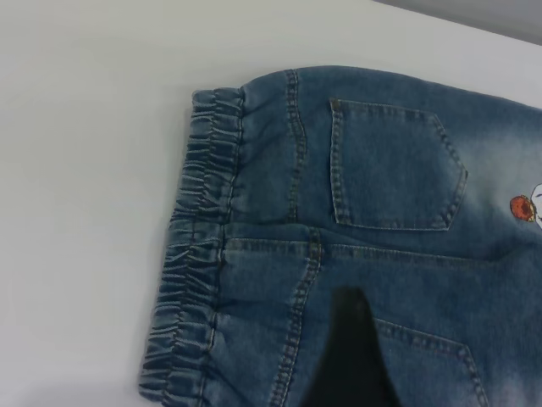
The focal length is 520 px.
estimated depth of the spot at (153,112)	16.8 in
the spot at (341,31)/the spot at (138,211) closer to camera	the spot at (138,211)
the spot at (47,15) observed depth	17.0 in
